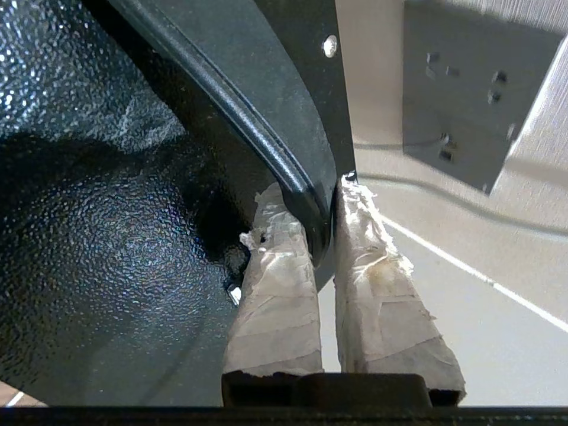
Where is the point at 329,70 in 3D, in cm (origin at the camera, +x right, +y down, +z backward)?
(1.5, -4.7, -12.7)

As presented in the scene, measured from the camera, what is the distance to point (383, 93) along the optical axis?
1.057 ft

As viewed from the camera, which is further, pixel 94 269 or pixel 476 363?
pixel 476 363

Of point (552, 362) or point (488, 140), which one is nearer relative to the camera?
point (488, 140)

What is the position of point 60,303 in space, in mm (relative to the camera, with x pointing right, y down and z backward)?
(-64, 26, -109)

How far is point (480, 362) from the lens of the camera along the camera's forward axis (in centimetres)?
47.1

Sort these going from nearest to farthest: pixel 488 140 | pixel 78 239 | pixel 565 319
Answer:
pixel 78 239 < pixel 488 140 < pixel 565 319

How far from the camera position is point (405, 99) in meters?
0.312

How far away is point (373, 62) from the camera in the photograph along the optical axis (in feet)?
0.983

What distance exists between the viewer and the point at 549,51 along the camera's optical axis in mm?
211

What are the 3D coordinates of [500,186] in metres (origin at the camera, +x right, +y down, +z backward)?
(0.193, -0.024, -0.339)

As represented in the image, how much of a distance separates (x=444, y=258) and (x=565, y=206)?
0.228 meters

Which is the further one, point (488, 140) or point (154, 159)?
point (488, 140)

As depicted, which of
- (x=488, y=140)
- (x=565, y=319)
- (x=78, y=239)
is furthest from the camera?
(x=565, y=319)

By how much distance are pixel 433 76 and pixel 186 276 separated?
0.233 meters

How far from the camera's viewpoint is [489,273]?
0.483 m

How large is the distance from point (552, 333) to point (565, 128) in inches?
12.77

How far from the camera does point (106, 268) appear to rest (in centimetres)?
11.4

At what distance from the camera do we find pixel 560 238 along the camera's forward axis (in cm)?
34.3

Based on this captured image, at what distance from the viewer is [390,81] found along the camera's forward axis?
30.6 cm

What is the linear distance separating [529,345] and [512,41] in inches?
15.55

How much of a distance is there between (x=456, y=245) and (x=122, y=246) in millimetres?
456
